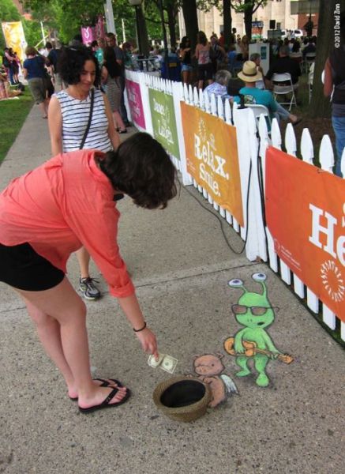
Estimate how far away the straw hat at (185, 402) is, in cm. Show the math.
Endpoints: (152, 398), (210, 398)
Physical size ~ 29.2 cm
Size in the image = 210 - 152 = 58 px
Focal length ~ 430 px
Distance = focal length * physical size / size in the image = 430 * 29.2 / 58 = 216.5 cm
